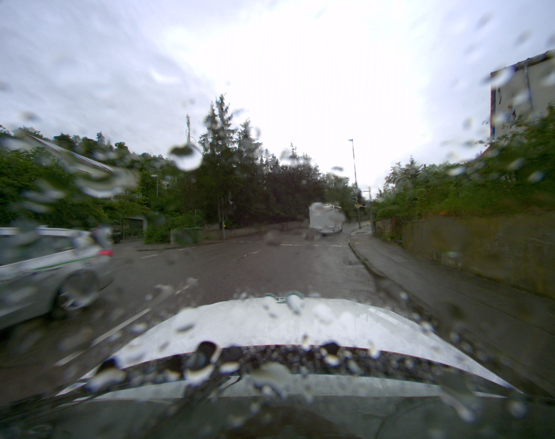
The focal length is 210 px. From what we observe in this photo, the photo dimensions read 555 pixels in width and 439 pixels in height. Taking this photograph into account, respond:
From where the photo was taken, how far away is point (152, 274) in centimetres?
598

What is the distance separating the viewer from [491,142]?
474 cm

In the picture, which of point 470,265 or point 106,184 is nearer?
point 470,265

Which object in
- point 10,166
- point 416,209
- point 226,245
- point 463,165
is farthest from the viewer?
point 10,166

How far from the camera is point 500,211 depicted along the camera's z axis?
15.1 ft

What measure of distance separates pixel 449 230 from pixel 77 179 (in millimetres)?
32926

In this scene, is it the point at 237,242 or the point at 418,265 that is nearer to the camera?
the point at 418,265

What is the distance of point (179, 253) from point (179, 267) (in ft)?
12.4

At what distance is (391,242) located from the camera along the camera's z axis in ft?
33.8

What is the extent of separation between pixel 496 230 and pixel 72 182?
113 feet

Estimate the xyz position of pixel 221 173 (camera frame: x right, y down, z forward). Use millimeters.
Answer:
(-5225, -3820, 18084)

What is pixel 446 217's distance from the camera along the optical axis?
19.7 ft

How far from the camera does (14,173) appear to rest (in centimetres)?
1746

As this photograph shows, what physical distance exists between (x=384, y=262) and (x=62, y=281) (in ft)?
24.5

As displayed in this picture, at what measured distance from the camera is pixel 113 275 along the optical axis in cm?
416

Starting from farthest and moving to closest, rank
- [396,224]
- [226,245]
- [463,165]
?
[226,245] → [396,224] → [463,165]

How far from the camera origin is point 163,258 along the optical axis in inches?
340

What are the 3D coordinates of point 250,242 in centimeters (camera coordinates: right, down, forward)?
(-211, 169, 1438)

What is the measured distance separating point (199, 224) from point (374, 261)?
1464cm

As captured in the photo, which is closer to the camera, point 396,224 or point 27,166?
point 396,224

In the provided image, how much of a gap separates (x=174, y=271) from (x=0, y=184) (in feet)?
64.9

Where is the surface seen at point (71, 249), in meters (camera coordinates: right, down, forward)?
(-3.71, 0.54, 3.67)

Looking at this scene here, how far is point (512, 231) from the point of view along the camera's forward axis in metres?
4.01
